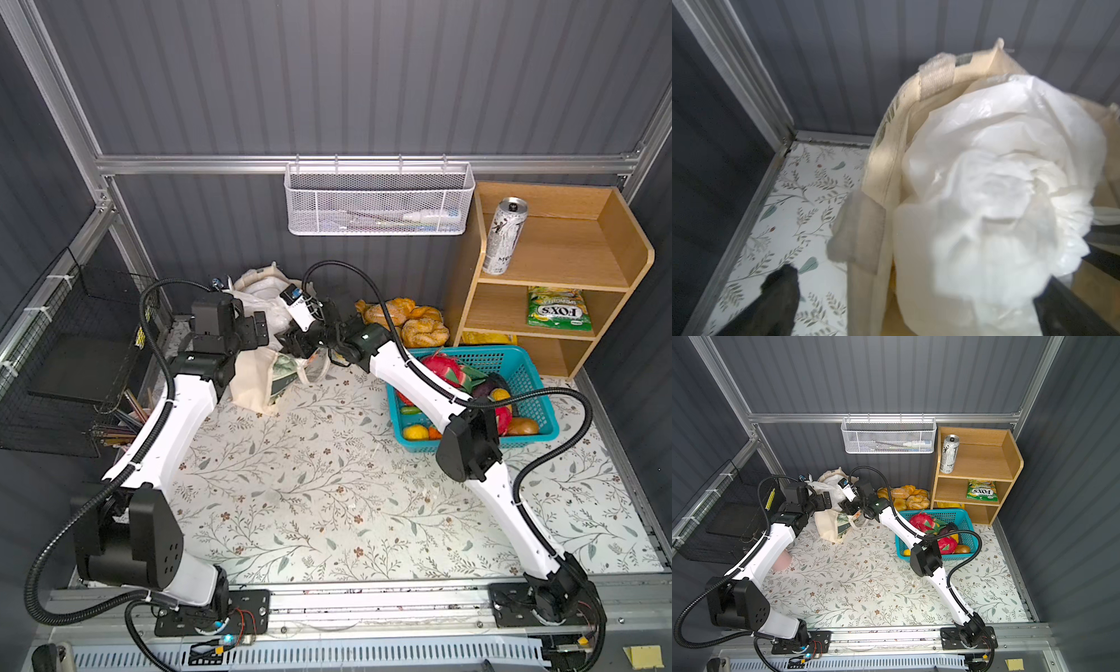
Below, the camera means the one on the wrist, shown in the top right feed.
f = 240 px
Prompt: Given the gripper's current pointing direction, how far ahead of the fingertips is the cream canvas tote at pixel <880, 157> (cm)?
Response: Still 8.4cm.

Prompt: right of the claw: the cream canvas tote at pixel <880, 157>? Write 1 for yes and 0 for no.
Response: 0

